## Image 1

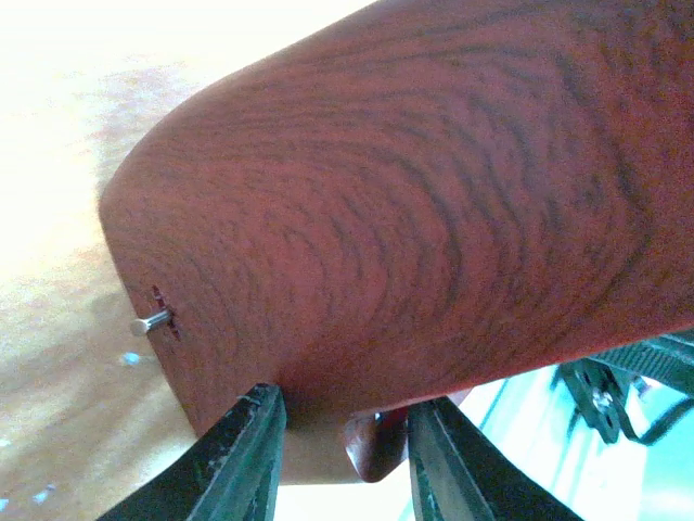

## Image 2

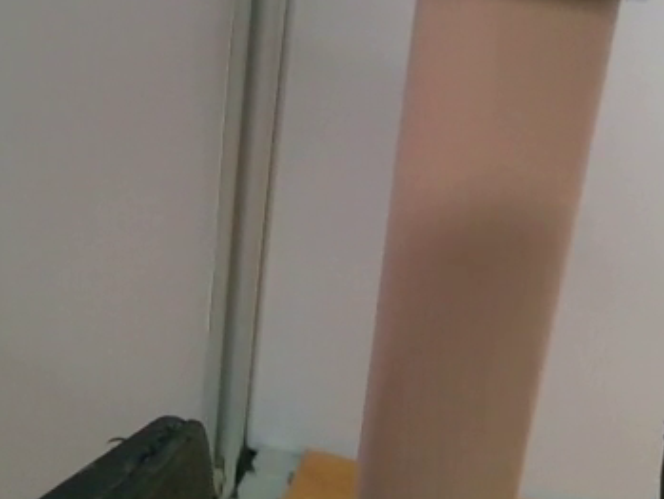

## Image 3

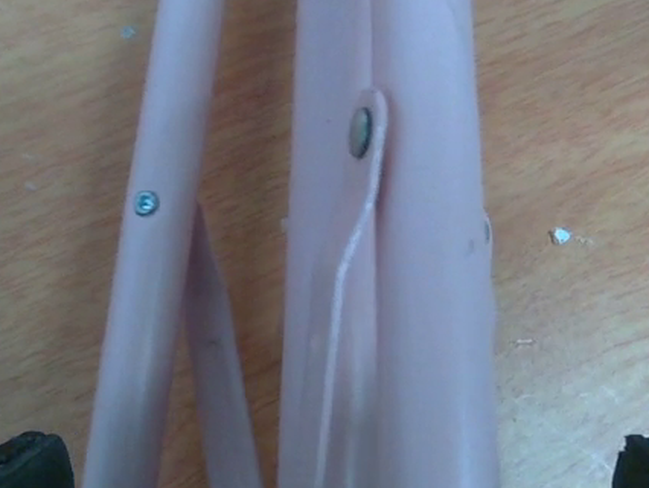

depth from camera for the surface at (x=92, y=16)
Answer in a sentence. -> I'd say 0.148 m.
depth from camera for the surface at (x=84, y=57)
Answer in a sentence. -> The surface at (x=84, y=57) sits about 0.147 m away.
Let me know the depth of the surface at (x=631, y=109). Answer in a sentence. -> It's about 0.152 m away.
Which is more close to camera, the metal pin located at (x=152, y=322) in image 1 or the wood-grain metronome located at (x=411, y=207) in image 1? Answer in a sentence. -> The wood-grain metronome sits closer.
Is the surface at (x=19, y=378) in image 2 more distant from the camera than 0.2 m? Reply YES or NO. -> YES
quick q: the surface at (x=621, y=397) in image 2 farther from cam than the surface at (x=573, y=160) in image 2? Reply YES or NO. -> YES
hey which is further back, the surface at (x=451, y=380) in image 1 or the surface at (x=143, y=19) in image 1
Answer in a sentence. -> That would be the surface at (x=143, y=19) in image 1.
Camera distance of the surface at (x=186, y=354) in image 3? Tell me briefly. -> Maybe 0.141 m.
